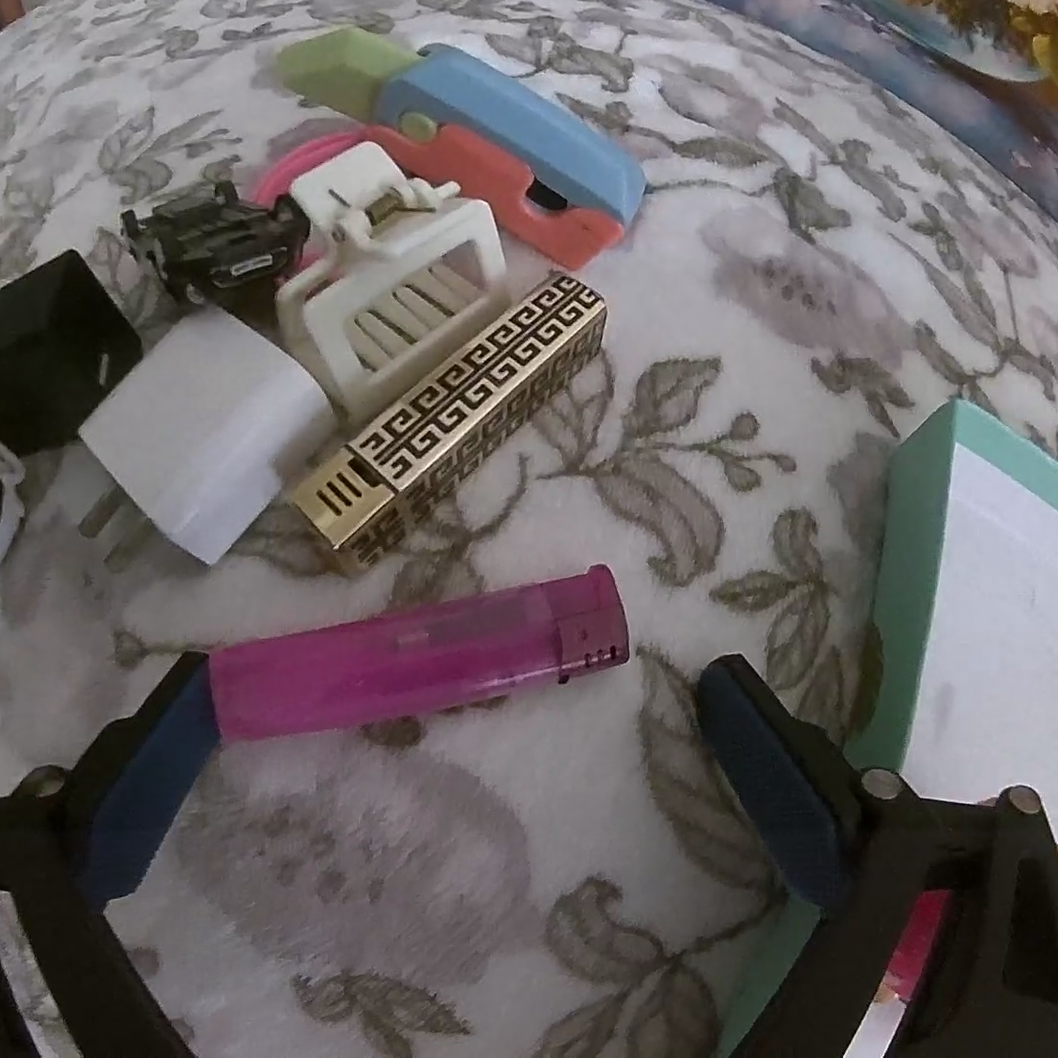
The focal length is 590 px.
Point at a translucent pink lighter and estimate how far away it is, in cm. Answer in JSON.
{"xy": [454, 652], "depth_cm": 10.4}
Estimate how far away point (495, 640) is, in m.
0.10
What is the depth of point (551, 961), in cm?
8.7
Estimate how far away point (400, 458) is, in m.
0.11
